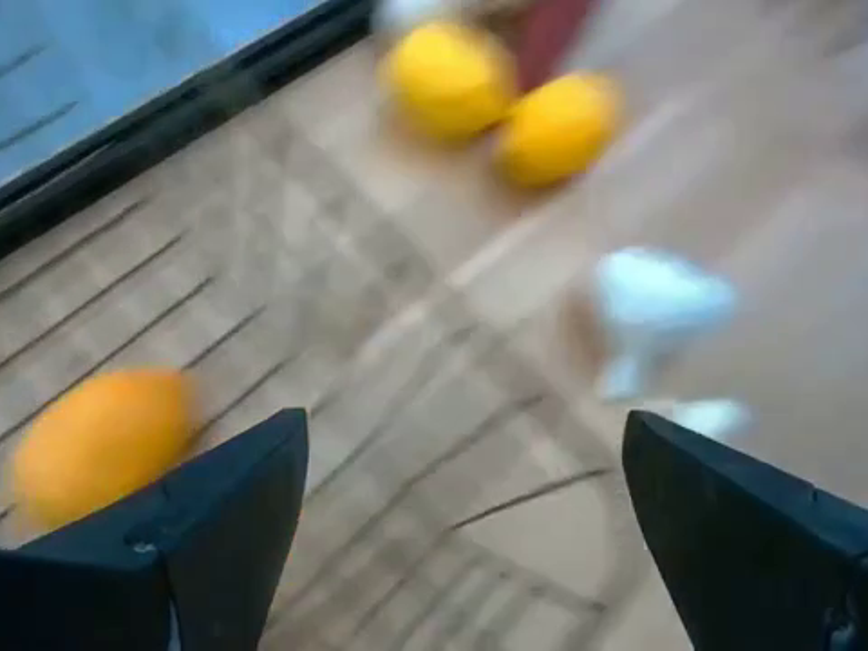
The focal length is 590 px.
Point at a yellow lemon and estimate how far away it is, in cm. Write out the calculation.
Pixel: (563, 123)
Edges: (540, 88), (581, 170)
Size in the image = √((581 - 540)² + (170 - 88)²) = 92 px
Physical size ≈ 4.9 cm
Depth = focal length × physical size / size in the image = 590 × 4.9 / 92 = 31.4 cm
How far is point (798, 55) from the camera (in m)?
0.389
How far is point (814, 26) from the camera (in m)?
0.399
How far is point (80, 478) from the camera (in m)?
0.215
